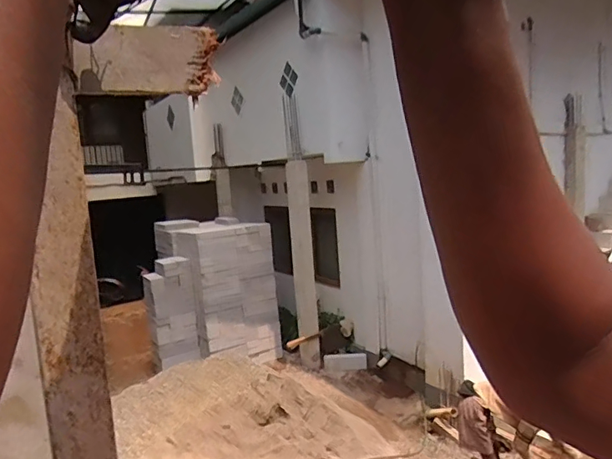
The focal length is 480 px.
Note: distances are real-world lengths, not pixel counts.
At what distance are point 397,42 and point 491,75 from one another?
5.2cm

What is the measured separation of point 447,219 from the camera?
29.0 cm

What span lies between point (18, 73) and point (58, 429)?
9.82 inches

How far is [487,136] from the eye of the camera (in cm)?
25.9

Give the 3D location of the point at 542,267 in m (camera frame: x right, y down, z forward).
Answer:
(0.134, 0.021, 0.273)

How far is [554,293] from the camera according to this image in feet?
0.89

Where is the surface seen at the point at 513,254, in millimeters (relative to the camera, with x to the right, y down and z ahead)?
(118, 15, 275)

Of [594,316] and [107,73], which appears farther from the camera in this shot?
[107,73]

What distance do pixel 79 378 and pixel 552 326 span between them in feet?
0.94

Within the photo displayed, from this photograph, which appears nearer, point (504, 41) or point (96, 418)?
point (504, 41)

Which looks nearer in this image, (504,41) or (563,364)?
(504,41)

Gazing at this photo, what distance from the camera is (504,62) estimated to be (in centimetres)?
23.8

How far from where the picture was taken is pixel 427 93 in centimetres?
26.3

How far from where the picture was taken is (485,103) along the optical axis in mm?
251

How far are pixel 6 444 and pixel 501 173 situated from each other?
0.35 meters

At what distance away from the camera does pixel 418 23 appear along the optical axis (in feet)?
0.81

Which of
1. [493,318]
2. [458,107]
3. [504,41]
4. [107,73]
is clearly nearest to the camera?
[504,41]

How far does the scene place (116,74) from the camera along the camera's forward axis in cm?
31.7

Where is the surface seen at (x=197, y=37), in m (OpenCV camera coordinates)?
(-0.075, -0.134, 0.336)

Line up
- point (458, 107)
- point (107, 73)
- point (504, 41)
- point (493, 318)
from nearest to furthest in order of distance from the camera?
point (504, 41) < point (458, 107) < point (493, 318) < point (107, 73)

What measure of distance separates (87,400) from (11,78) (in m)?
0.24

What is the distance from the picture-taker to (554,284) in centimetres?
27.1

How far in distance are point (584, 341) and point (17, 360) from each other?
1.144 ft
